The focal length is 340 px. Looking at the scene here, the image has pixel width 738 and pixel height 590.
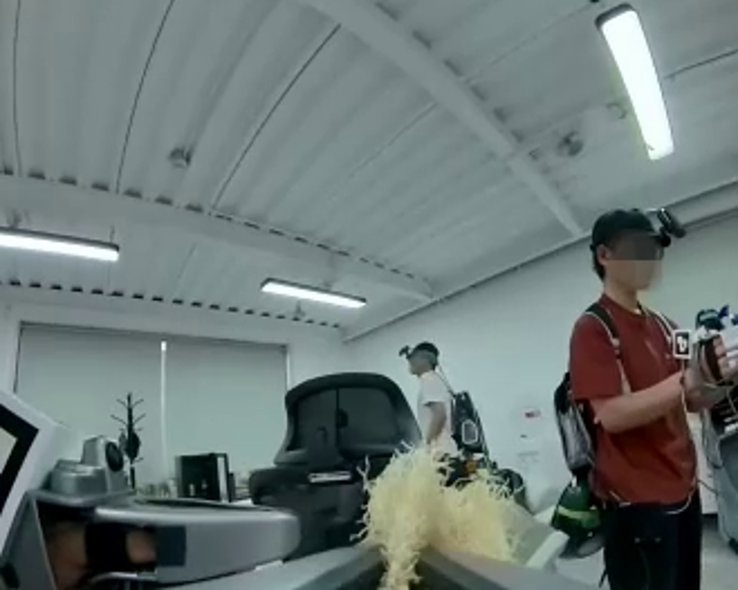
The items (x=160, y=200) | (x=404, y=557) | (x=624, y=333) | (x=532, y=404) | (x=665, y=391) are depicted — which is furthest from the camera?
(x=532, y=404)

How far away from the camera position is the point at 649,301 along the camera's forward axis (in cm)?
245.6

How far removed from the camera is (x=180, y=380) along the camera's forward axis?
3.823m

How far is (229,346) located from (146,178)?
8.659ft

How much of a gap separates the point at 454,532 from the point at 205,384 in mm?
4527

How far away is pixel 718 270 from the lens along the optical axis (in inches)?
81.46

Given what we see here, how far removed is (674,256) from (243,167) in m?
3.508

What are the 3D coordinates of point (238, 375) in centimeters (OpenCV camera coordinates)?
(-173.2, 100.3, 429.2)

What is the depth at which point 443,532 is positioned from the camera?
0.084 m

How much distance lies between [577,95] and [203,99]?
2.101 meters

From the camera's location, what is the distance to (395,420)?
0.660m

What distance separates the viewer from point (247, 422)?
4.105 metres

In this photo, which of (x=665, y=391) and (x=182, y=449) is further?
(x=182, y=449)

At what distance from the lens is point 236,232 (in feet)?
9.029

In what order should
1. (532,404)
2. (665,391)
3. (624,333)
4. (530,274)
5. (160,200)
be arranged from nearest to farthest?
(665,391) → (624,333) → (160,200) → (532,404) → (530,274)

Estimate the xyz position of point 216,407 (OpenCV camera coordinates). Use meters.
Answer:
(-1.946, 1.322, 3.957)

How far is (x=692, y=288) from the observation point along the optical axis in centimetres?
220.8

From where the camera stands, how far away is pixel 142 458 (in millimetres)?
3140

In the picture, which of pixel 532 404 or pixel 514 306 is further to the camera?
pixel 514 306

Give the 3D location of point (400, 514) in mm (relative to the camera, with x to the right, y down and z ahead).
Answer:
(8, 63, 84)

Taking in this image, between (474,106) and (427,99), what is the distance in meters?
0.271

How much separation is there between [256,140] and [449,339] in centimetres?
279.1

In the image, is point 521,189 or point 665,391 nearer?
point 665,391
